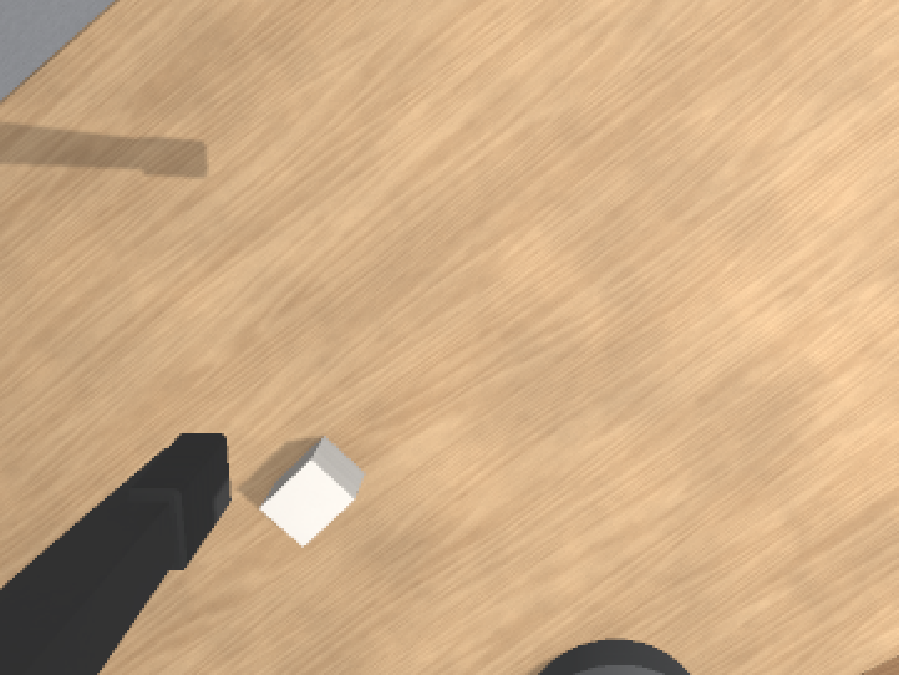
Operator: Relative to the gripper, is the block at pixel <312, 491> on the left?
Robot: Yes
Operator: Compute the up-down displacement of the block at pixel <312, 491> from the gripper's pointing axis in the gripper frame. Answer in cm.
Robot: Down: 12.6 cm
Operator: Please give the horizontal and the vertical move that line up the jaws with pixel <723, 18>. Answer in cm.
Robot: Right: 7.5 cm; up: 7.2 cm
